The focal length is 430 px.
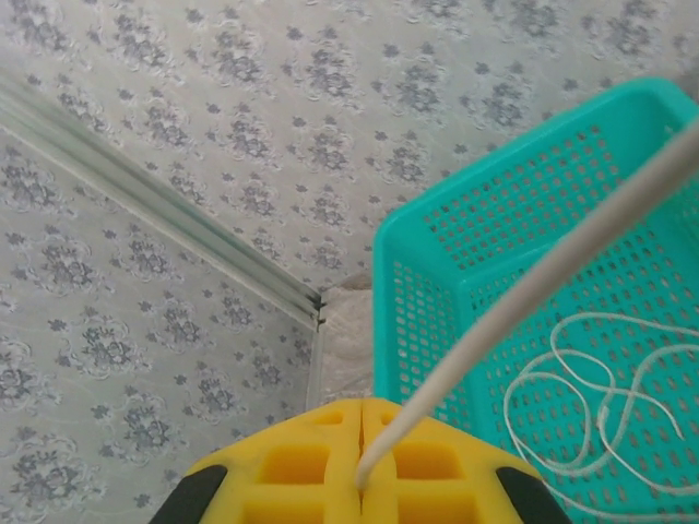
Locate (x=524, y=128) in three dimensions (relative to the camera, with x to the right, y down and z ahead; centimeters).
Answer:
(17.4, -13.7, 43.6)

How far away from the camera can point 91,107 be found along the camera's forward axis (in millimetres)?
435

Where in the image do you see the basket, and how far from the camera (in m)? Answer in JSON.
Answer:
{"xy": [437, 273], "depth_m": 0.439}

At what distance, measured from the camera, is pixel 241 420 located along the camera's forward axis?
495 millimetres

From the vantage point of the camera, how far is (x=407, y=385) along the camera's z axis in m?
0.328

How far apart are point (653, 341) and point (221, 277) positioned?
46.8cm

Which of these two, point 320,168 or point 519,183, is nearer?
point 519,183

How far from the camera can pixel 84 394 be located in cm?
37.6

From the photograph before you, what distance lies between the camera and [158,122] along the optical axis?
0.445m

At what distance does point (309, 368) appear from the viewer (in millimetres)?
622

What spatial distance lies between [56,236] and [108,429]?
19.1 cm

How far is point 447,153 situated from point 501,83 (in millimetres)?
88

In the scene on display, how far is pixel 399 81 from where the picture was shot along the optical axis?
15.92 inches

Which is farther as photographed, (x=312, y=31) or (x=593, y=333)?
(x=312, y=31)

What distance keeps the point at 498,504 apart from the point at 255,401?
507 mm

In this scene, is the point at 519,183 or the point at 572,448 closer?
the point at 572,448

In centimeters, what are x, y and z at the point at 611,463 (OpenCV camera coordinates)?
(17.2, 13.5, 28.4)

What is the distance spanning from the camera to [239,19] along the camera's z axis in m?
0.369

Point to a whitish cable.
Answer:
(524, 295)
